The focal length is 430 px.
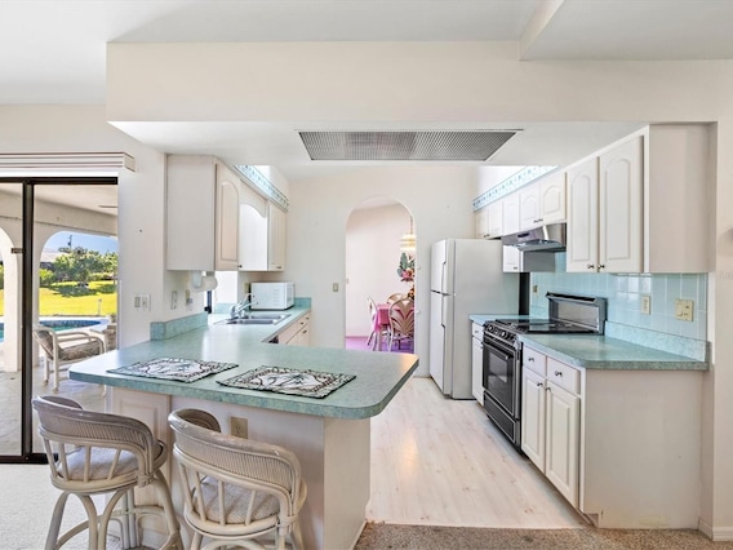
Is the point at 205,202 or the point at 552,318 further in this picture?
the point at 552,318

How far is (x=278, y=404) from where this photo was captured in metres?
1.47

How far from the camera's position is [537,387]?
2.75m

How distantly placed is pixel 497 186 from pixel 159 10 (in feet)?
11.4

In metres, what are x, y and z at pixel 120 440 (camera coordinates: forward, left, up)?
(1.55, 0.92, -0.62)

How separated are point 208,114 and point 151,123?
0.29 meters

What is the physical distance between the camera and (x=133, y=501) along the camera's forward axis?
1.88 metres

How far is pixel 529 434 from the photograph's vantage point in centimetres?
286

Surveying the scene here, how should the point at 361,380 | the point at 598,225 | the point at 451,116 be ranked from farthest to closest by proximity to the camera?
the point at 598,225 → the point at 451,116 → the point at 361,380

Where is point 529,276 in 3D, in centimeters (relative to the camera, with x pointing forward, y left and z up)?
(439, -166, -2)

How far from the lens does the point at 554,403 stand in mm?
2541

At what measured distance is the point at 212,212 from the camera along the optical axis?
2.63 m

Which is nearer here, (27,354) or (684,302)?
(684,302)

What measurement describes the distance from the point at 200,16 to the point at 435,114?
1159mm

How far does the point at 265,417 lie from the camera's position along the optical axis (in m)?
1.70

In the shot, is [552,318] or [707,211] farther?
[552,318]

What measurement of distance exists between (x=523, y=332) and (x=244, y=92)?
7.82ft

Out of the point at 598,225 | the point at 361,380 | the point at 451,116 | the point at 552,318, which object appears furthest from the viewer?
the point at 552,318

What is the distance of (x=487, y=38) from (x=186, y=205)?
1.93m

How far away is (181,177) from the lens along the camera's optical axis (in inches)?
103

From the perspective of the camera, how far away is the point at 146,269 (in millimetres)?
2593

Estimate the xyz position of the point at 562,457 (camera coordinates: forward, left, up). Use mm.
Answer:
(2423, -1091, -1023)

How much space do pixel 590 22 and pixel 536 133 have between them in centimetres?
56
